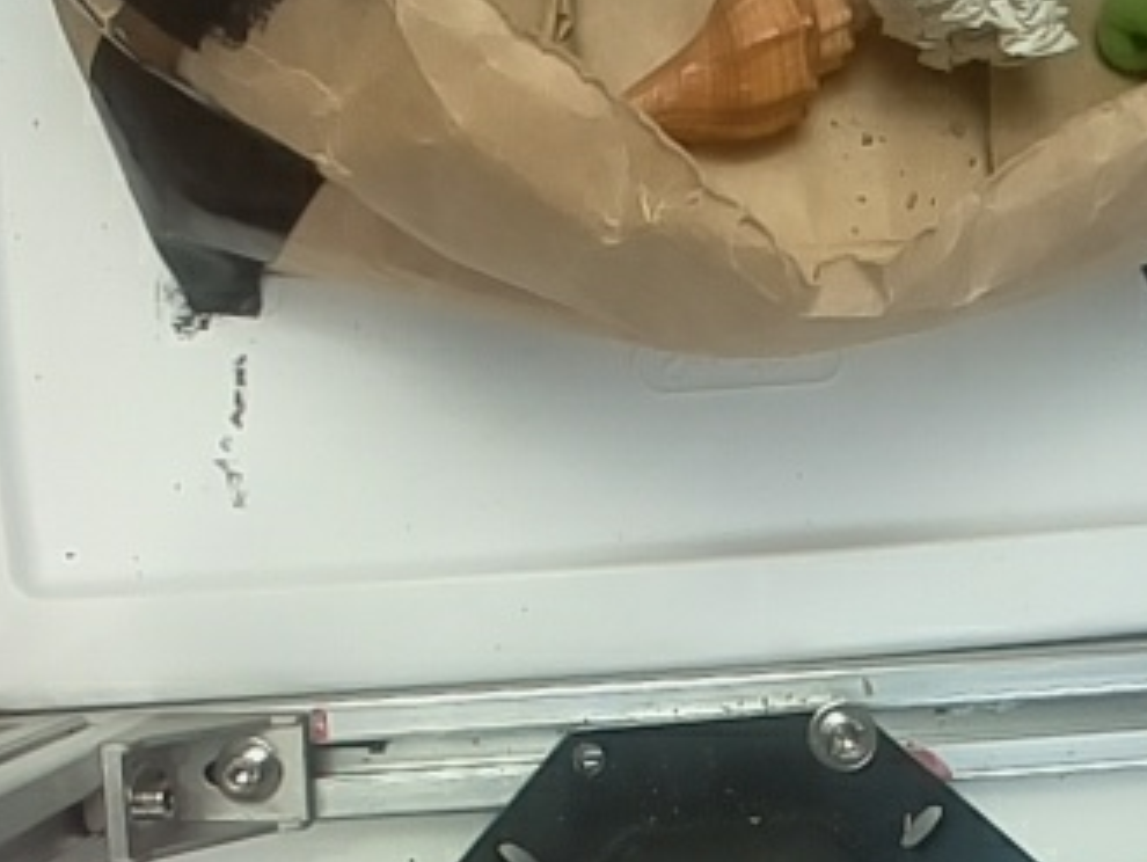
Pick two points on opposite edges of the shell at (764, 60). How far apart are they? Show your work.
True span ~ 3.0 cm
Edges: (711, 11), (810, 103)
Span in the image = sqrt((810 - 711)**2 + (103 - 11)**2) = 135 px
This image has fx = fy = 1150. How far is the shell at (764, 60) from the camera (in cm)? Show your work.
Distance = focal length * true span / span in the image = 1150 * 3.0 / 135 = 25.6 cm
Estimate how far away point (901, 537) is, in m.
0.28
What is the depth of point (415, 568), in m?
0.28
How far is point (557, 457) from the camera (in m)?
0.28
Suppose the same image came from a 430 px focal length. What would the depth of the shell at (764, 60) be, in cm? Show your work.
Distance = focal length * true span / span in the image = 430 * 3.0 / 135 = 9.6 cm
